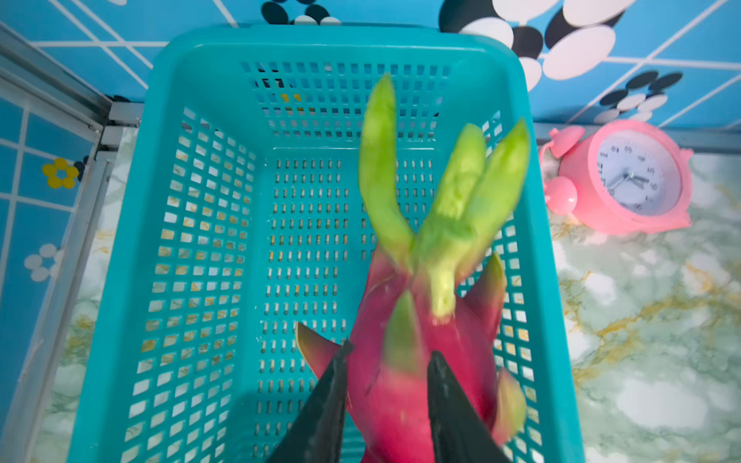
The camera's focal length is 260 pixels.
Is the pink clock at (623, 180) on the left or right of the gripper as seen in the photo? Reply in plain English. Measured against the claw, the pink clock at (623, 180) lies right.
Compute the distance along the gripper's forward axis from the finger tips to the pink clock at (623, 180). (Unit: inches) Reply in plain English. Moving straight along its axis, the tool tip reaches the level of the pink clock at (623, 180) after 7.2 inches.
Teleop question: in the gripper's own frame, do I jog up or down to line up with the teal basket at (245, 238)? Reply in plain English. To aim directly at the teal basket at (245, 238), the end effector must shift, in its own frame, down.
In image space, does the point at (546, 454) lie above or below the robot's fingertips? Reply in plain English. In the photo, the point at (546, 454) is below the robot's fingertips.
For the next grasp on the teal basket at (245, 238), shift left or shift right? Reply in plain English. To reach the teal basket at (245, 238), the hand has to go left.
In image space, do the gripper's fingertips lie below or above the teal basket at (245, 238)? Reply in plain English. The gripper's fingertips appear below the teal basket at (245, 238) in the photo.
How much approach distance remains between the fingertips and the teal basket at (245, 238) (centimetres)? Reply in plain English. The teal basket at (245, 238) lies ahead of the gripper tips, along the gripper axis, by 15.1 centimetres.
